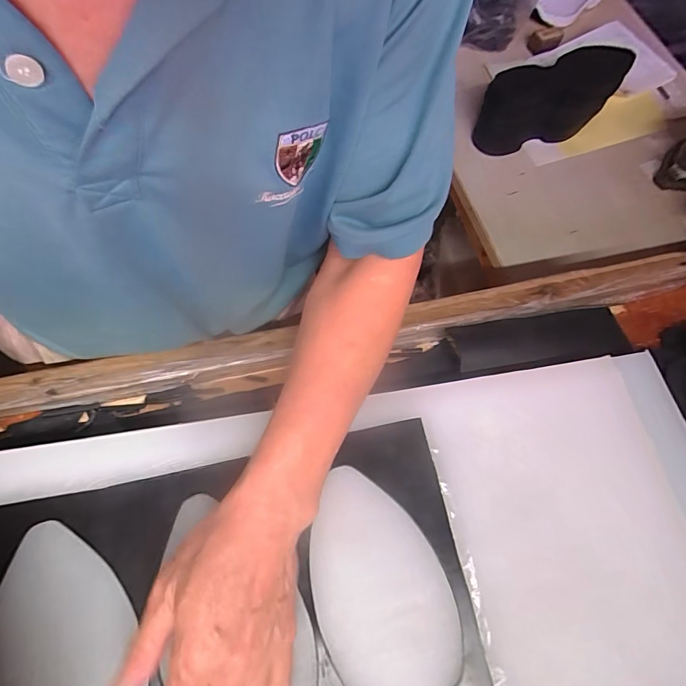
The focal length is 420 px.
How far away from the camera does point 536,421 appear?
0.378 meters

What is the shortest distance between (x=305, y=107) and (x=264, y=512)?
243 millimetres

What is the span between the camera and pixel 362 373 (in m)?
0.318

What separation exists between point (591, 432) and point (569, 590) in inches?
5.06

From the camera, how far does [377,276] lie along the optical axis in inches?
12.43

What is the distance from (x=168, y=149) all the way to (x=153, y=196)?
0.032 meters

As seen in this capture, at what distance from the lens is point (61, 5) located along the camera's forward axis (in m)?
0.147

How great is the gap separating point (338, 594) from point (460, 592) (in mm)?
90

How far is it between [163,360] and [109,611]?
0.196m

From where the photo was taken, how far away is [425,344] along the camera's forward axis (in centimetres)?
44.9

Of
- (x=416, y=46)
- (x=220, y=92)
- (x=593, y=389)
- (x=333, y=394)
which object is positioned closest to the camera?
(x=220, y=92)

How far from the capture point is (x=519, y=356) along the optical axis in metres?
0.433

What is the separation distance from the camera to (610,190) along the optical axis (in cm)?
86.2

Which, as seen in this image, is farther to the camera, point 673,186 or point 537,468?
point 673,186

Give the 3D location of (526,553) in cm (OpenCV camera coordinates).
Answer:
(14.1, 16.1, 33.0)

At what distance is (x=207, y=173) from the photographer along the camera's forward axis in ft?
0.732

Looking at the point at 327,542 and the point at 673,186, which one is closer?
the point at 327,542

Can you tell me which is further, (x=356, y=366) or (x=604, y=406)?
(x=604, y=406)

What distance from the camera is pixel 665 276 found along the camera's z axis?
50.3cm

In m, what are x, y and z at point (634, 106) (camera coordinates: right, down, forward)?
(0.655, -0.532, 0.945)

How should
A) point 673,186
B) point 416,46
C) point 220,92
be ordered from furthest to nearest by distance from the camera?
1. point 673,186
2. point 416,46
3. point 220,92

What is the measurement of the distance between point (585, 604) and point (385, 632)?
150mm

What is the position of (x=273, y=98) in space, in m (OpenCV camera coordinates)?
(-0.034, -0.121, 0.206)
